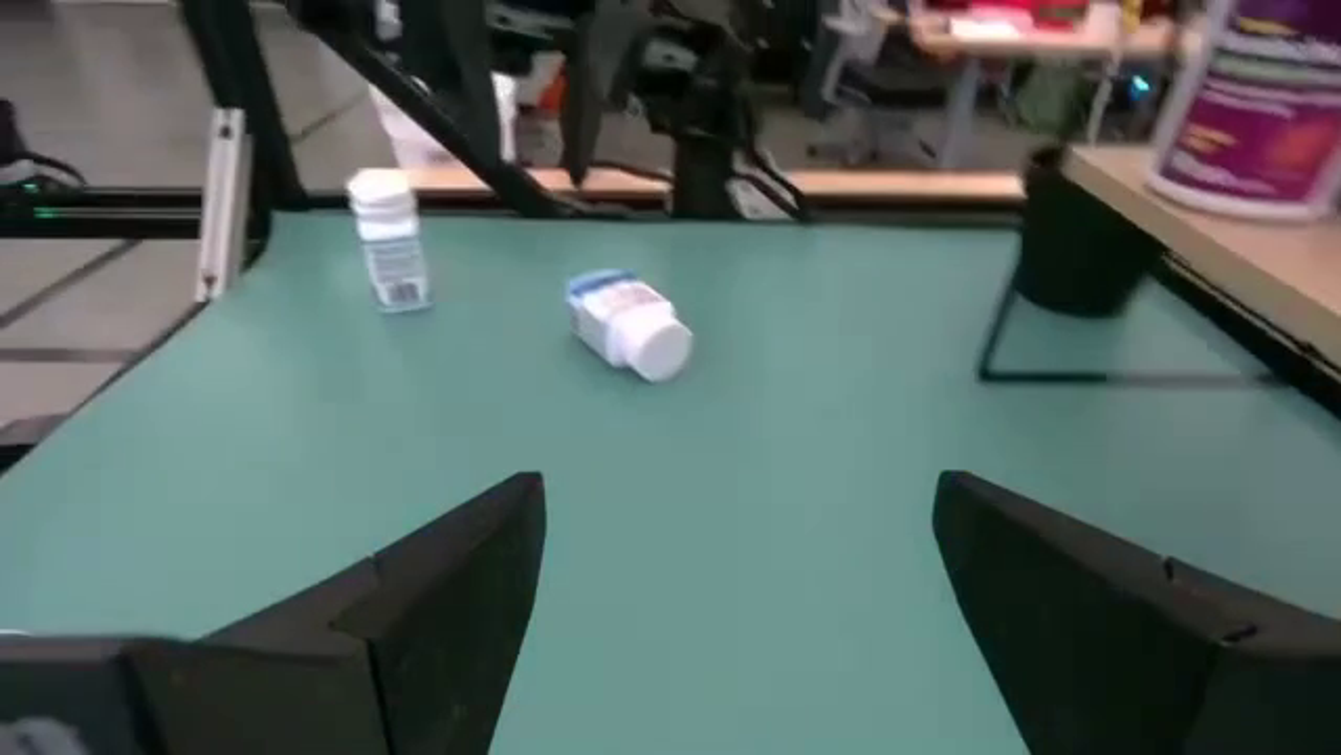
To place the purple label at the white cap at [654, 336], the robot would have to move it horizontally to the left in the image.
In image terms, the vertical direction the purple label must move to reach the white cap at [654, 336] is down.
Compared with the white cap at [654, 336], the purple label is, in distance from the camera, closer.
